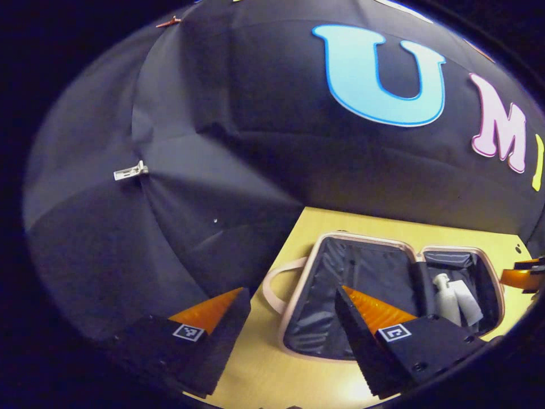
the surface at <251, 278> range from camera ... 43.9 cm.
farther one between the surface at <279, 175> and the surface at <331, 136> ... The surface at <279, 175>.
greater camera distance (the surface at <302, 115>, the surface at <252, 171>) ... The surface at <252, 171>.
